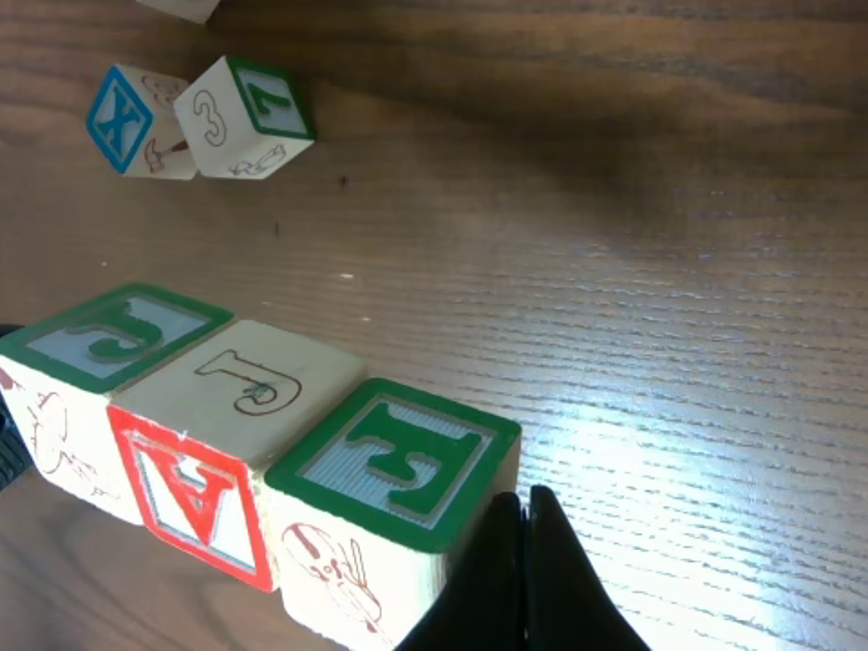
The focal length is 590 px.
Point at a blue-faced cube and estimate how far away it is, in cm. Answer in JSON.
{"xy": [132, 120], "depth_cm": 21.2}
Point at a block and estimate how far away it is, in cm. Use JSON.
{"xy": [67, 360], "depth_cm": 9.6}
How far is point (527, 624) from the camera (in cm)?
6.4
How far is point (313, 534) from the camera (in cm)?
8.3
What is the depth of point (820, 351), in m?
0.160
